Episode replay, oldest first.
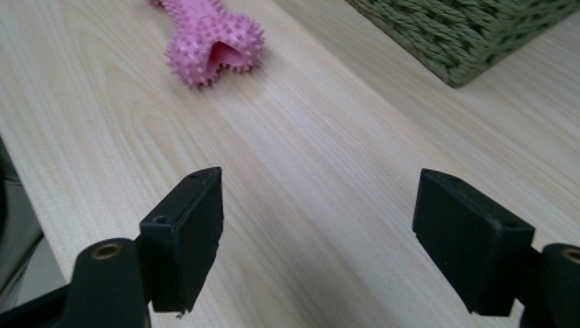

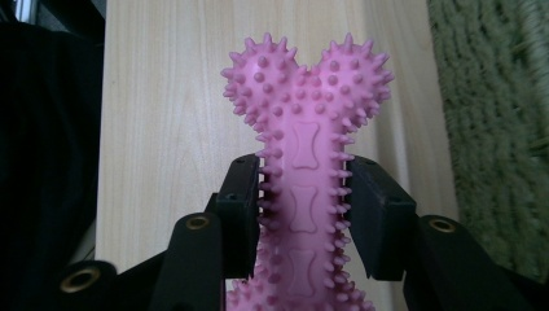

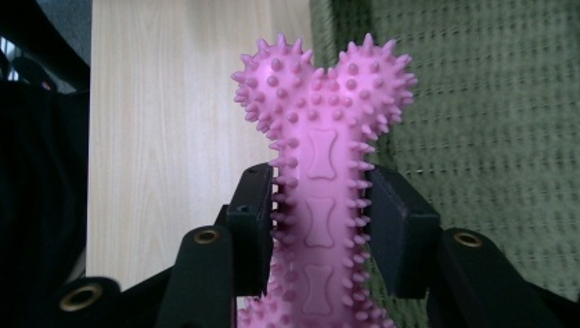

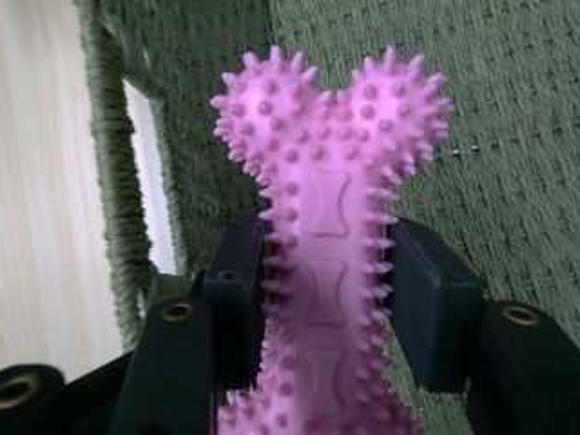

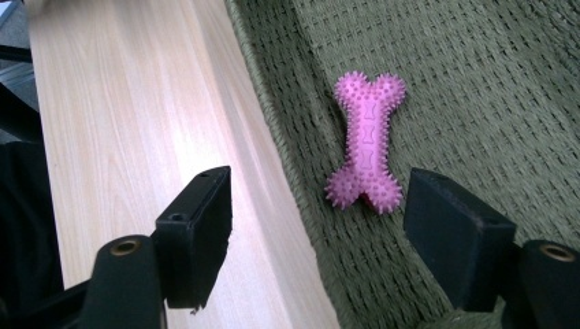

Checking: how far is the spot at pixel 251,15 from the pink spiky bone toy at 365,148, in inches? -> 8
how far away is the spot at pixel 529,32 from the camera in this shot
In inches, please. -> 11
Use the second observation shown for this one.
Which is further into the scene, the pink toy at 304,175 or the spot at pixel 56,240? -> spot at pixel 56,240
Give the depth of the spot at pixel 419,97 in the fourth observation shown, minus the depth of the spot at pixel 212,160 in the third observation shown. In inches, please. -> -9
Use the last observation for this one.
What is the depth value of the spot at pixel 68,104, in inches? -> 13
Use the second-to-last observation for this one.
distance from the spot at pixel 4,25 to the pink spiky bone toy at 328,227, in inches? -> 14
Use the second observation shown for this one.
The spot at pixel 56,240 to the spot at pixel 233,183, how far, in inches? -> 11
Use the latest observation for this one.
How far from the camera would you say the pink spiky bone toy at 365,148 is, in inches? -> 9
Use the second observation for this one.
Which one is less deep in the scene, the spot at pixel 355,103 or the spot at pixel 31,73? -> spot at pixel 355,103
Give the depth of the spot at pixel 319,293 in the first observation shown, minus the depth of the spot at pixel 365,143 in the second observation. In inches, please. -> -2
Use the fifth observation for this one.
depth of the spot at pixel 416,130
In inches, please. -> 10
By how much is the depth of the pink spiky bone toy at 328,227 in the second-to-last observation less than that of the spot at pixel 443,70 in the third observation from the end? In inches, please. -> 8
